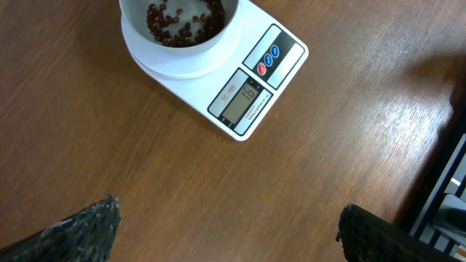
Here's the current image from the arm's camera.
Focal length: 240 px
- the scale at x=230, y=80 forward separation from the gripper tips along the gripper's axis: 0.218 meters
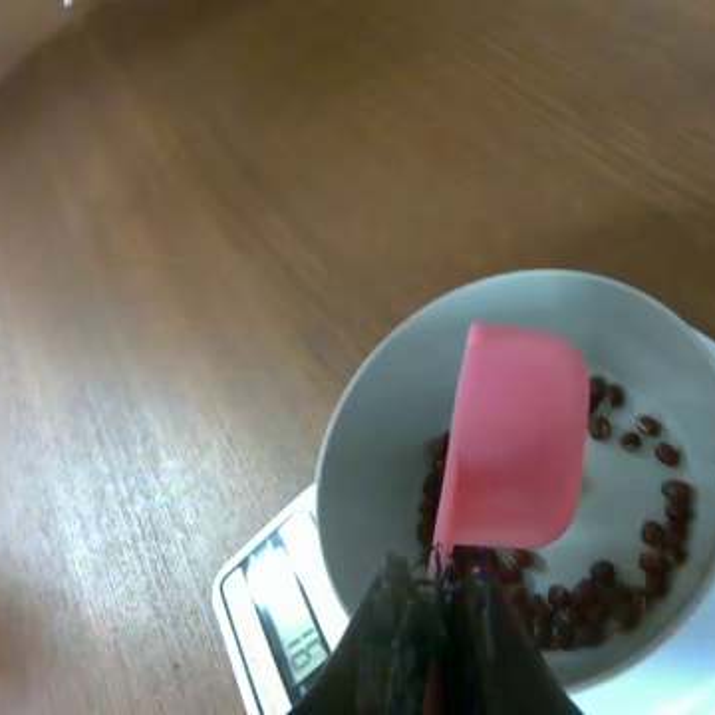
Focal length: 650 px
- the bowl at x=642, y=348 forward separation from the gripper tips along the gripper's axis: 0.108 meters
